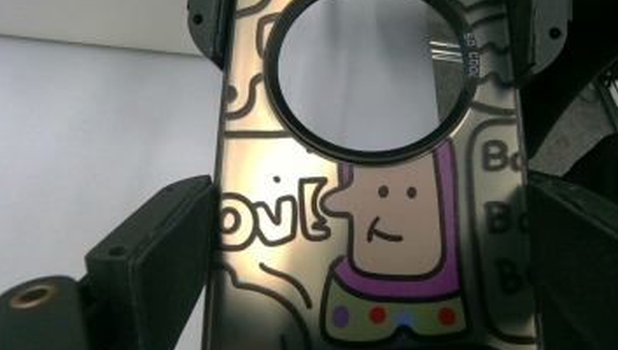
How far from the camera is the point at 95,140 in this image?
0.732 ft

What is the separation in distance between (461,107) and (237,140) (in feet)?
0.181

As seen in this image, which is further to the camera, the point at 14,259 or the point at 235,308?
the point at 14,259

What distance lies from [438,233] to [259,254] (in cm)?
4.0

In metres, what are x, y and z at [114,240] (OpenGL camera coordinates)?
(-0.032, -0.011, -0.065)

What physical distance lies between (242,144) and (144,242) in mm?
35

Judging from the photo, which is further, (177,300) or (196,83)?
(196,83)

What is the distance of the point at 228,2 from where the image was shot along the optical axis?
0.102 m

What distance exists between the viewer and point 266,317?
8.0 cm

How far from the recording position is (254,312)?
81mm

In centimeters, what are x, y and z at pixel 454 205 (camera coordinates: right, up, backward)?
(3.3, -0.7, -8.4)

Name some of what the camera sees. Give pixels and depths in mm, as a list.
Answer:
- case (386, 226): 84 mm

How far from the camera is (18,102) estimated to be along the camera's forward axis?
23.5 centimetres

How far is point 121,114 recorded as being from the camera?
0.234m

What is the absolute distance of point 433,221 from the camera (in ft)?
0.272

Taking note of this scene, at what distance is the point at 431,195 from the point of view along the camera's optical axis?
8.4 cm

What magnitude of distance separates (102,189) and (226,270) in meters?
0.154
